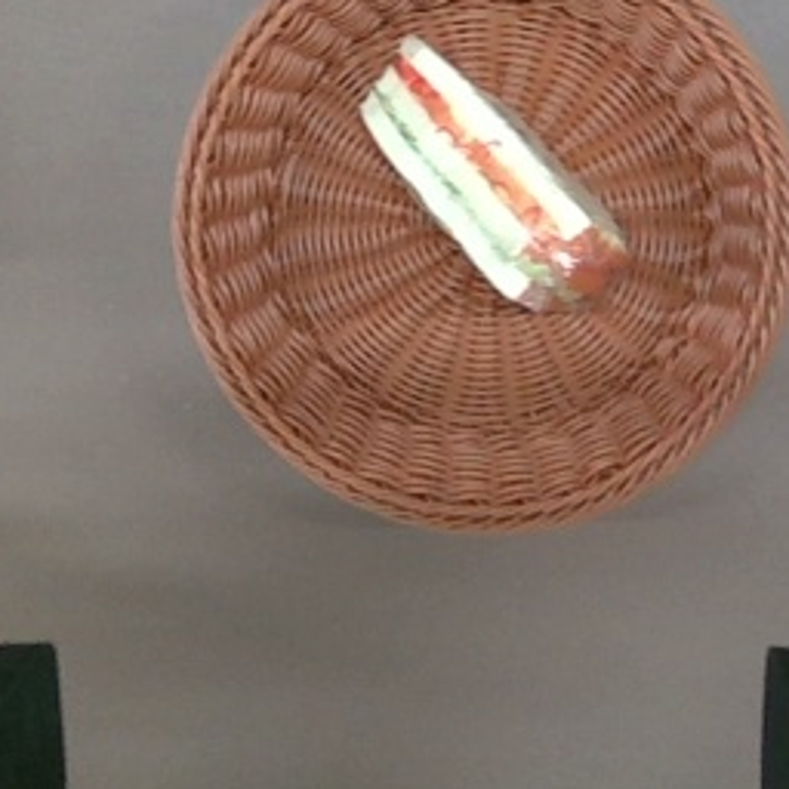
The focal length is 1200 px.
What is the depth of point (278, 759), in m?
0.66
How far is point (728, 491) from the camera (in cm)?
63.7
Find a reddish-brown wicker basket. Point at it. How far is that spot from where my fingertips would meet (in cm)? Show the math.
Where the fingertips would meet: at (422, 664), depth ≈ 16.3 cm
Reddish-brown wicker basket: at (445, 405), depth ≈ 61.8 cm
Ahead = object depth - fingertip depth = 61.8 - 16.3 = 45.5 cm
Right of the fingertips ≈ -2.2 cm
Down from the fingertips ≈ 1.2 cm
Total distance = sqrt(ahead^2 + right^2 + down^2) = sqrt(45.5^2 + (-2.2)^2 + 1.2^2) = 45.6 cm
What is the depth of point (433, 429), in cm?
61.5
